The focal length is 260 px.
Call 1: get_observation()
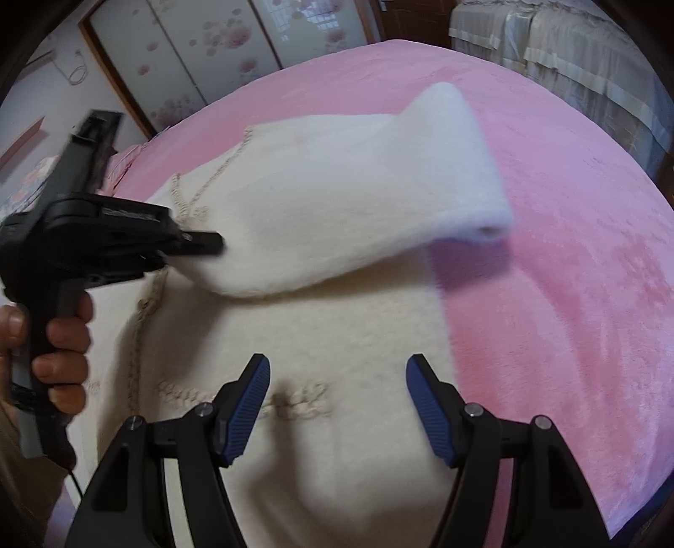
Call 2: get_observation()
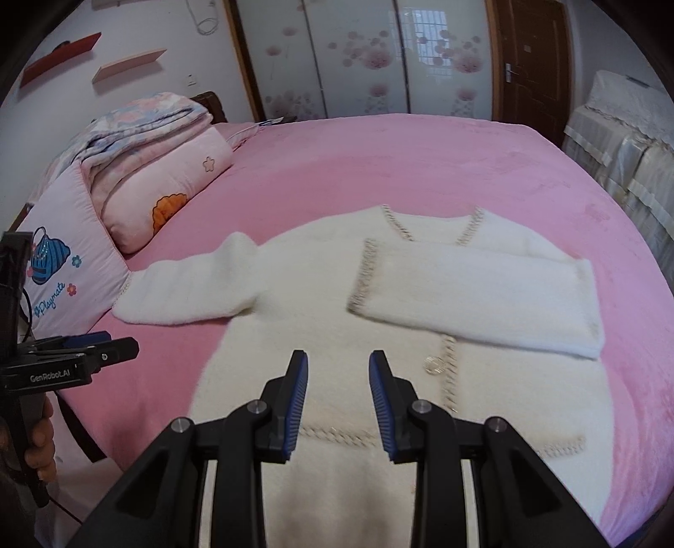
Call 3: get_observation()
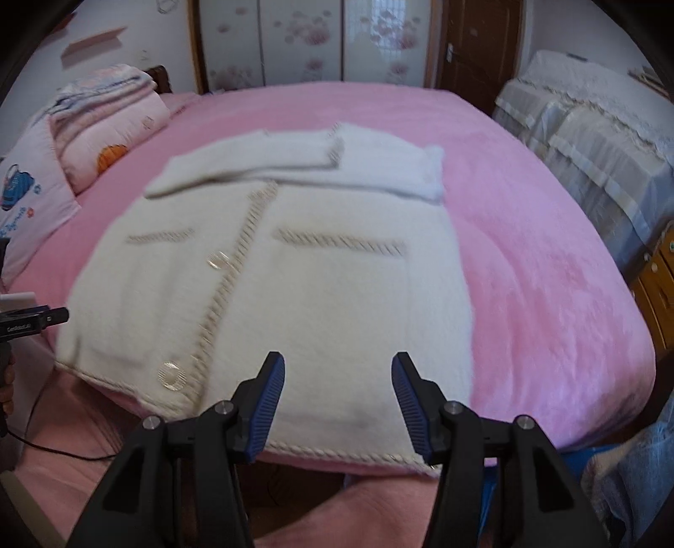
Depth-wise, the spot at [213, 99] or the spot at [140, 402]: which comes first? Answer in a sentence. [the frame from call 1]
That's the spot at [140, 402].
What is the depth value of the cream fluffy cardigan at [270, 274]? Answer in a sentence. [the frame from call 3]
The depth is 10 inches.
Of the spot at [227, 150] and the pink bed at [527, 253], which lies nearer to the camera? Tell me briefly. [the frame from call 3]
Looks like the pink bed at [527, 253].
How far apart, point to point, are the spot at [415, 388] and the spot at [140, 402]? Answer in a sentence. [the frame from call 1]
The distance is about 9 inches.
